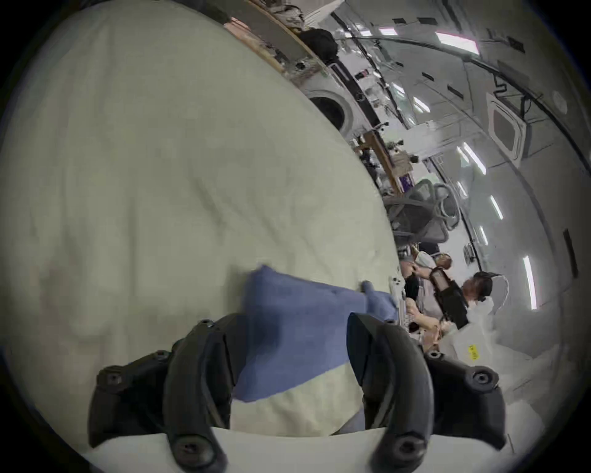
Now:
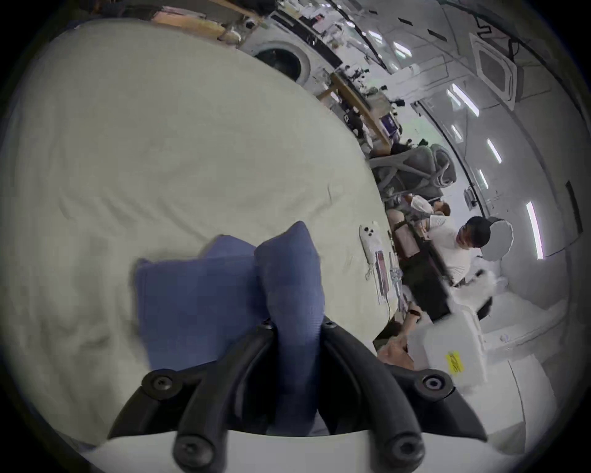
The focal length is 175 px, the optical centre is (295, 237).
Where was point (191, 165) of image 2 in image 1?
[317, 210]
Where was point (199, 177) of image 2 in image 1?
[322, 221]
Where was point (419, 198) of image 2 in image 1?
[424, 253]
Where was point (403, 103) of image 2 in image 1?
[416, 160]
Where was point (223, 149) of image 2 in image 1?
[329, 200]
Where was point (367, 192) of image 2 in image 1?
[390, 246]
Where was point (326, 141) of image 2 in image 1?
[368, 198]
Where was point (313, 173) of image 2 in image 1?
[367, 228]
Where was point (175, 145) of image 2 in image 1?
[305, 188]
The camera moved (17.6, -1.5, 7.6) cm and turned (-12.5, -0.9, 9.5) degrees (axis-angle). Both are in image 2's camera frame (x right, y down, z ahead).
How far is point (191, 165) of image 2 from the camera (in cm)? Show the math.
In image 1: (317, 210)
Lens distortion: too large to triangulate
Estimated depth ≈ 20.7 cm
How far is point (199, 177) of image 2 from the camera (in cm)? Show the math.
In image 1: (322, 221)
Lens distortion: too large to triangulate
Estimated depth ≈ 21.3 cm
